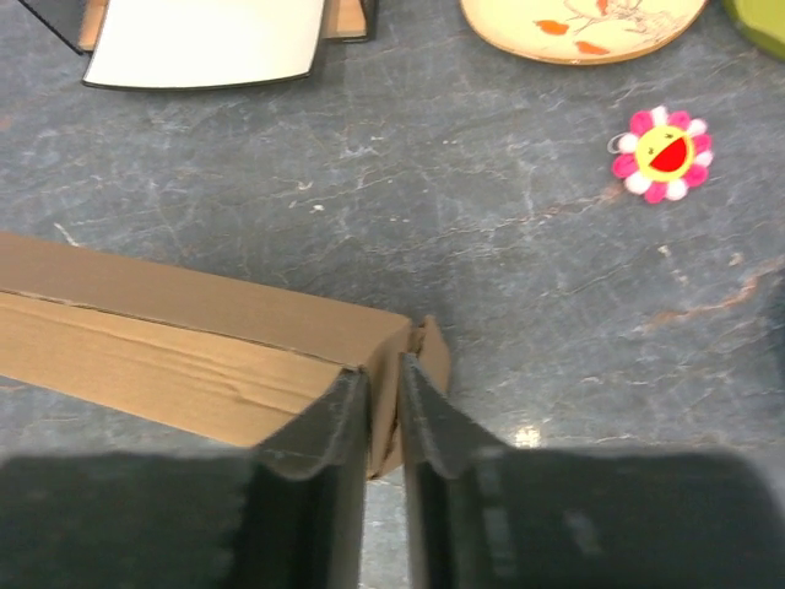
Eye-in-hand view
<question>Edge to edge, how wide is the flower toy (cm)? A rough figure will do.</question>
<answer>6 centimeters</answer>
